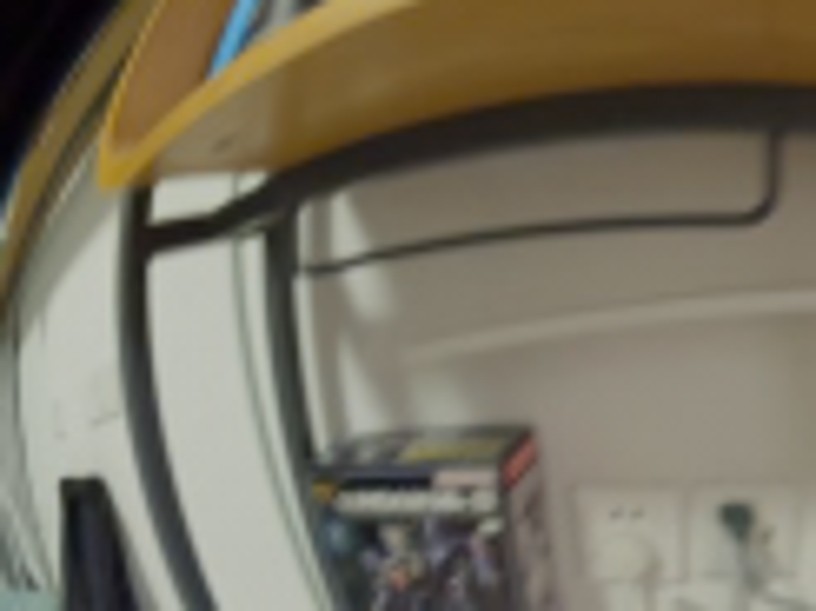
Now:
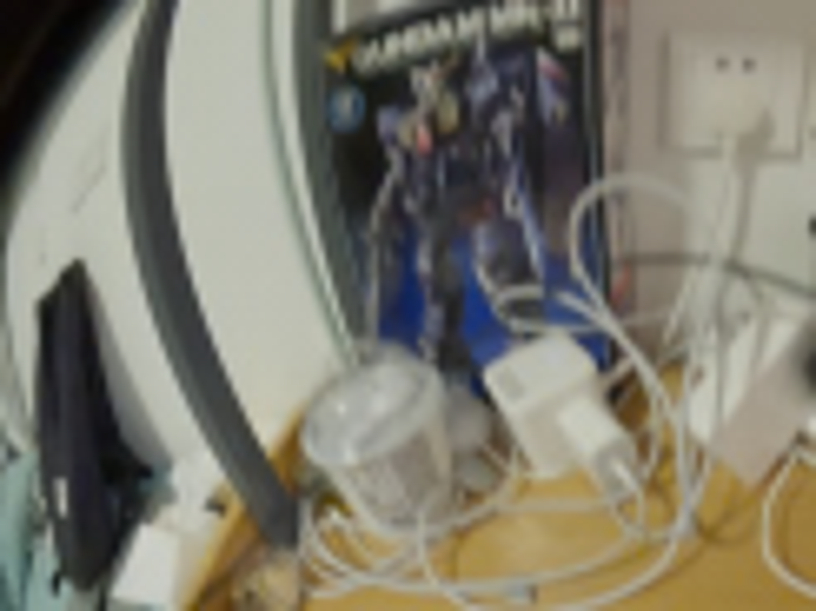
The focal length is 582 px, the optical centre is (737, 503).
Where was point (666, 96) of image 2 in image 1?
[579, 537]
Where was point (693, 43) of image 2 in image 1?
[592, 497]
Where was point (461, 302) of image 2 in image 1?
out of view
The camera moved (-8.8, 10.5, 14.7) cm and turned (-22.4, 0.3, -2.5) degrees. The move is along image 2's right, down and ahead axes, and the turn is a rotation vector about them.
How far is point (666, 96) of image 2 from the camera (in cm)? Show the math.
Match in image 1: (579, 537)
Lens distortion: too large to triangulate
Estimated depth ~ 31.4 cm
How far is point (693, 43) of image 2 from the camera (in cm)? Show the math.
Match in image 1: (592, 497)
Lens distortion: too large to triangulate
Estimated depth ~ 28.3 cm
